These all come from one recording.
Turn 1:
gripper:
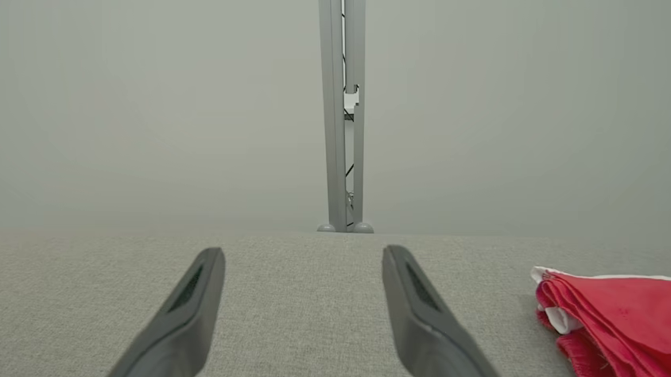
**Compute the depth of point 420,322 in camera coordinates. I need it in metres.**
I'd say 0.080 m.

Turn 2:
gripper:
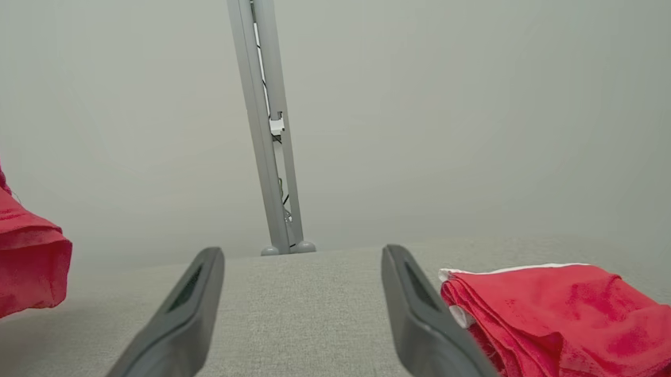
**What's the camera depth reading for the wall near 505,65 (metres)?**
Looks like 0.685 m.

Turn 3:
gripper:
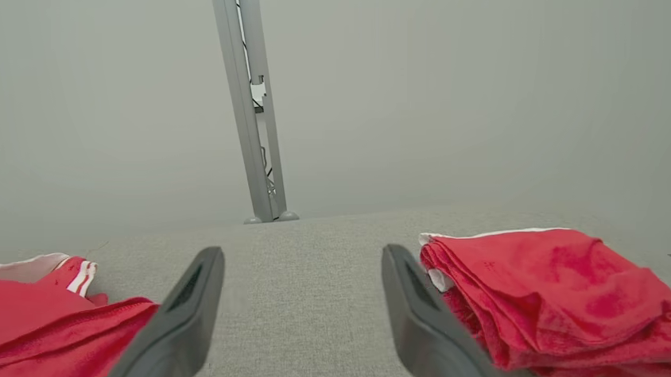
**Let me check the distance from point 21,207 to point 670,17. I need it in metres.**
Close to 1.202 m.

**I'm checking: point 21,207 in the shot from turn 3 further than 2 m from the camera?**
No

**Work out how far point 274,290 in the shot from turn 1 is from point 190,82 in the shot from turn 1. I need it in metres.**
About 0.487 m.

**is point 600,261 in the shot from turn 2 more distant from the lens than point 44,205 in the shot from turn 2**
No

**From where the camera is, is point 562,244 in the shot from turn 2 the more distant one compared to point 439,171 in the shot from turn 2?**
No

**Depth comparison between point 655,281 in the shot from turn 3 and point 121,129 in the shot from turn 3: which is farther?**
Point 121,129 in the shot from turn 3 is further away.

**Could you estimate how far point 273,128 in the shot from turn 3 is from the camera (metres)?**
Its depth is about 0.703 m.

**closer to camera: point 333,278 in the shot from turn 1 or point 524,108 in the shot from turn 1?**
Pretty sure it's point 333,278 in the shot from turn 1.

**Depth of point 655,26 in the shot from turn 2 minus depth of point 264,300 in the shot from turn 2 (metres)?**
The gap is 0.298 m.

